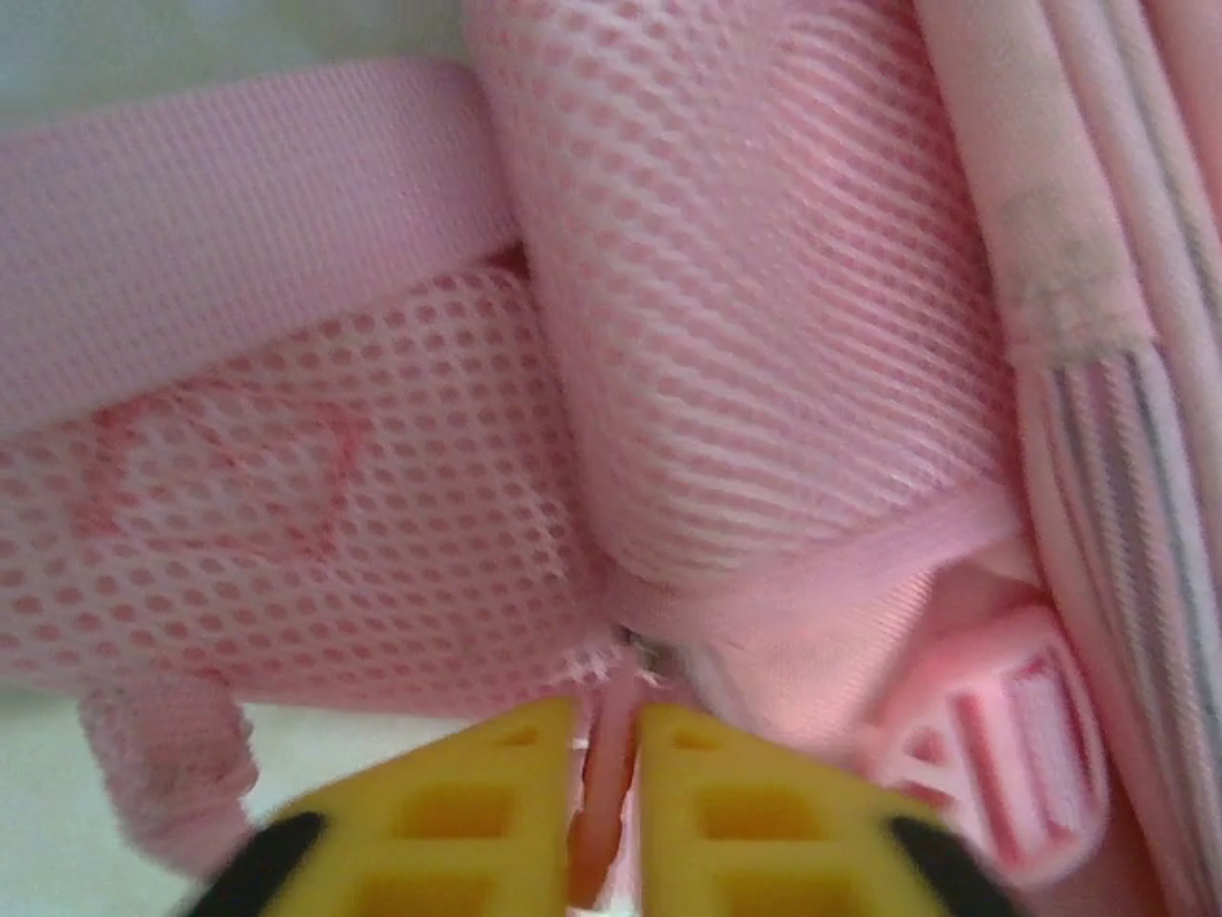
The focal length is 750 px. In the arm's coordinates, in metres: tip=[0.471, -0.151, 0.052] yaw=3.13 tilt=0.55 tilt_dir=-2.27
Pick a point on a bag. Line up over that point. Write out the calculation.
Bag: pixel (762, 346)
Where the gripper would land: (604, 739)
Gap right in the image ≈ 0.015 m
Gap up in the image ≈ 0.048 m
Image right, in the arm's axes = (cos(yaw), sin(yaw)) = (cos(3.13), sin(3.13)) = (-1.000, 0.012)
Image up, in the arm's axes = (-sin(yaw), cos(yaw)) = (-0.012, -1.000)
Move = gap right · image right + gap up · image up = 0.015 · (-1.000, 0.012) + 0.048 · (-0.012, -1.000) = (-0.016, -0.048) m
Target = tip + move = (0.471, -0.151) + (-0.016, -0.048) = (0.455, -0.199) m
Length of the move = √((-0.016)² + (-0.048)²) = 0.051 m
Lined up before the move (within 0.02 m)? 0.051 ≥ 0.02, so no
